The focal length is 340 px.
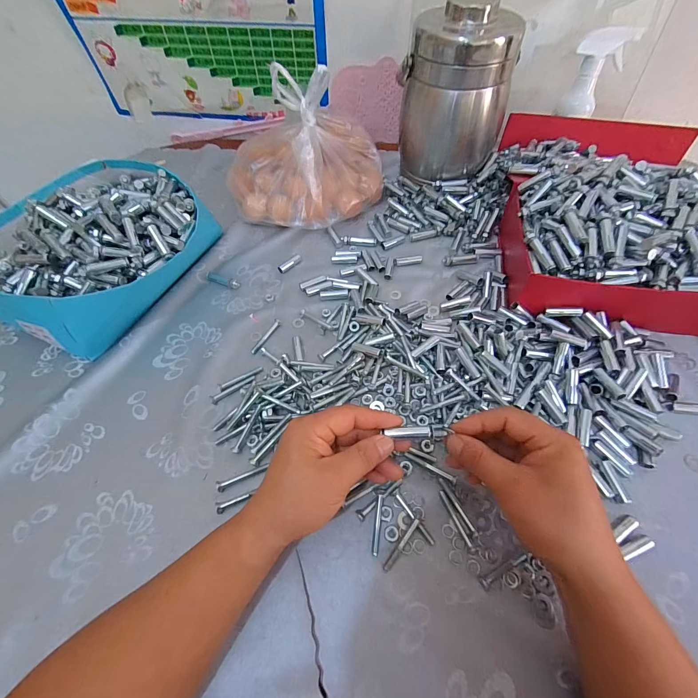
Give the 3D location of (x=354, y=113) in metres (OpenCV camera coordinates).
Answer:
(0.010, -0.475, 0.686)

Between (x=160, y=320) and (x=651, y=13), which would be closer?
(x=160, y=320)

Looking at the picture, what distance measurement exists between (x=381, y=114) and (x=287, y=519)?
75.2 cm

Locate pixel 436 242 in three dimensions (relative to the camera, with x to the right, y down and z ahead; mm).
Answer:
(138, -168, 537)

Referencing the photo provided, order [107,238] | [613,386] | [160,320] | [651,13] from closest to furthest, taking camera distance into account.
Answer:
[613,386] < [107,238] < [160,320] < [651,13]

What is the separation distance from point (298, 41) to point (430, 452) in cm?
72.9

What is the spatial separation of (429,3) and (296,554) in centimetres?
78.9

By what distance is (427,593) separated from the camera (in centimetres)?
29.0

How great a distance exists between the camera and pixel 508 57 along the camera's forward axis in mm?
463

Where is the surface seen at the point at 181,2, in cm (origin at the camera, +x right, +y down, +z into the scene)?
(-28.6, -59.2, 58.2)

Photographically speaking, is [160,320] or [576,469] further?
[160,320]

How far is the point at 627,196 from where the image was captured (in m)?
0.42

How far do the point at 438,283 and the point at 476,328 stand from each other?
0.323 ft

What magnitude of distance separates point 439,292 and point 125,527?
0.45m

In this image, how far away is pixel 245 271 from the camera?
0.52m

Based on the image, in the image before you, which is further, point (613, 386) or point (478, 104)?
point (478, 104)

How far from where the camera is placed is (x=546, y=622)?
0.909ft

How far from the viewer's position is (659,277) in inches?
14.93

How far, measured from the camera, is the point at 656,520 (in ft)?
1.03

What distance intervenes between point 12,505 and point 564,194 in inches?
27.90

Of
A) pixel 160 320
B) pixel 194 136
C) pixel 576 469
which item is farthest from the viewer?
pixel 194 136

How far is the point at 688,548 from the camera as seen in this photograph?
0.989ft

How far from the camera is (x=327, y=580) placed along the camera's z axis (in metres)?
0.30
